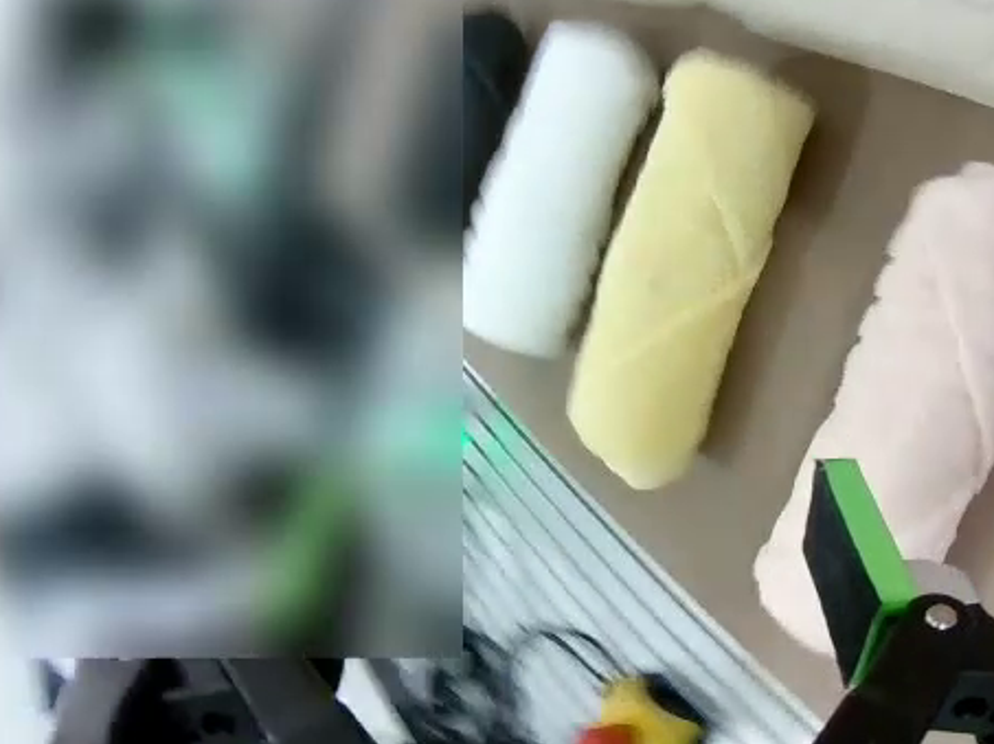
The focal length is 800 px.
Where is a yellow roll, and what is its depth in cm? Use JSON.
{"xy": [692, 242], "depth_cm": 39.9}
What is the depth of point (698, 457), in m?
0.454
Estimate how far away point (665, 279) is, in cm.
40.5
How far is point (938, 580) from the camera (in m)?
0.105
